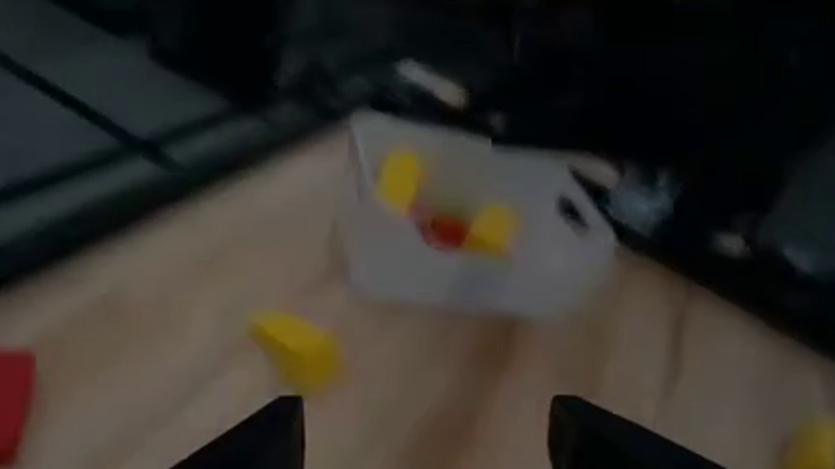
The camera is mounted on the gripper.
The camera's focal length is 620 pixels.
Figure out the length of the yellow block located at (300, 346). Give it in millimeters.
Physically, the yellow block located at (300, 346) is about 63 millimeters in length.
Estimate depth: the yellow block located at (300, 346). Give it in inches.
Looking through the camera, the yellow block located at (300, 346) is about 14.6 inches away.
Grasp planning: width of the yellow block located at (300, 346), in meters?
For the yellow block located at (300, 346), the width is 0.034 meters.
